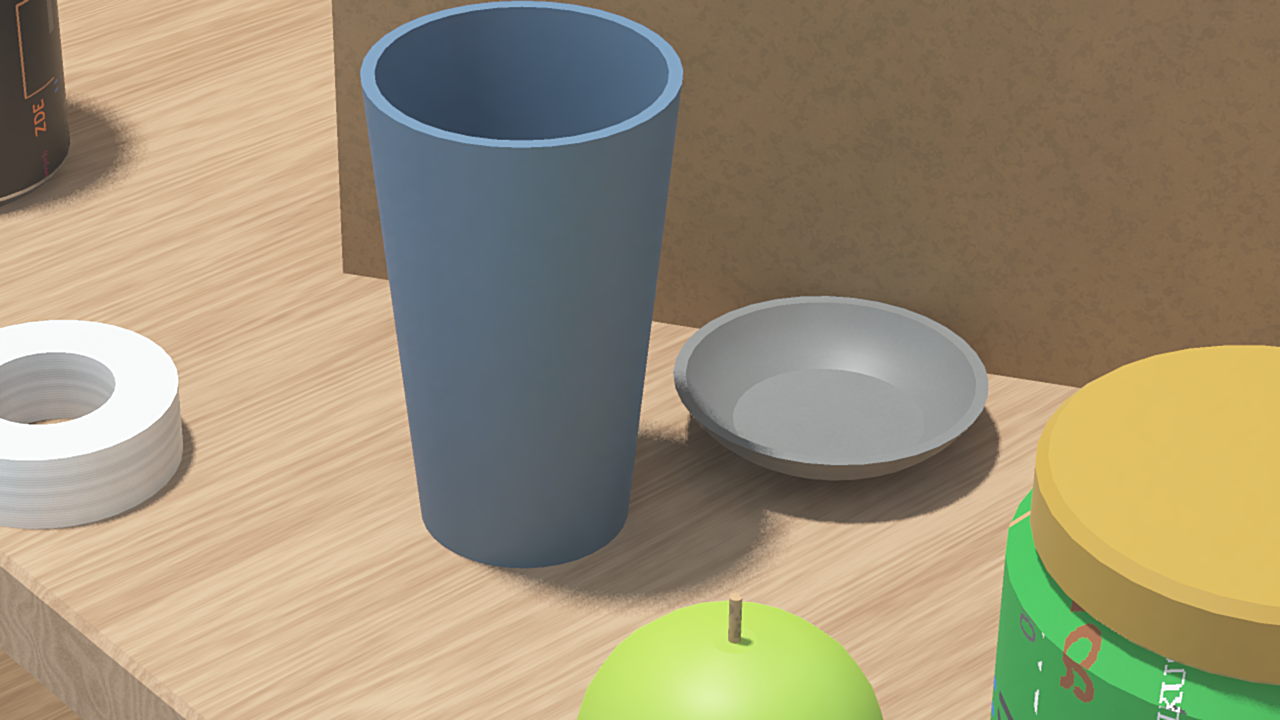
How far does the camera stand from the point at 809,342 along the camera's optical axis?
79.1 centimetres

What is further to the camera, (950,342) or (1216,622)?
(950,342)

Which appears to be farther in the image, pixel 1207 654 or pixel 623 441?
pixel 623 441

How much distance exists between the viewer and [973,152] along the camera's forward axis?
0.77 metres

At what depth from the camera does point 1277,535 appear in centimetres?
50.6

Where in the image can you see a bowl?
[830, 386]

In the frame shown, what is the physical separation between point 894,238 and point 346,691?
18.9 centimetres

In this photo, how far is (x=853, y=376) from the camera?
78.6cm

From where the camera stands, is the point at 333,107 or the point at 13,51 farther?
the point at 333,107

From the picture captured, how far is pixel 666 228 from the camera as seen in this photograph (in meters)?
0.80

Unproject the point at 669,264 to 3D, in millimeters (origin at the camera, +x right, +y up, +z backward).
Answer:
(7, 24, -804)

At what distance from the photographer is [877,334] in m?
0.79

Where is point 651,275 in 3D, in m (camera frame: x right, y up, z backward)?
(0.003, 0.018, -0.697)

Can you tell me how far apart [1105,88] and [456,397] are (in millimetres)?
172

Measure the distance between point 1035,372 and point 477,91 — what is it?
0.17 metres

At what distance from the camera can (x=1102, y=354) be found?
78.4 centimetres

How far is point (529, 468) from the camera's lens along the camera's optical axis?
2.313ft

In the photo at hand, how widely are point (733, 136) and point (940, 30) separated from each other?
61 mm
